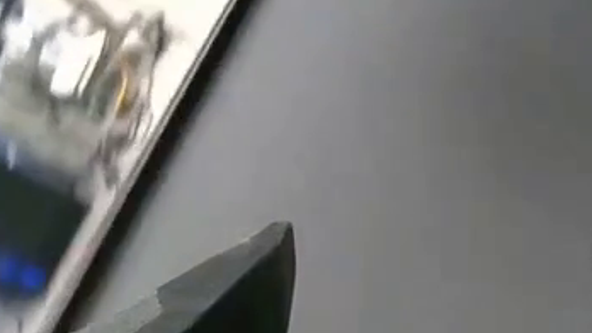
the surface at [424, 21] camera range: 0.4m
camera range to the surface at [327, 296]: 0.4m
the surface at [114, 230] depth estimate: 0.6m
the surface at [12, 218] distance from lens: 2.4m
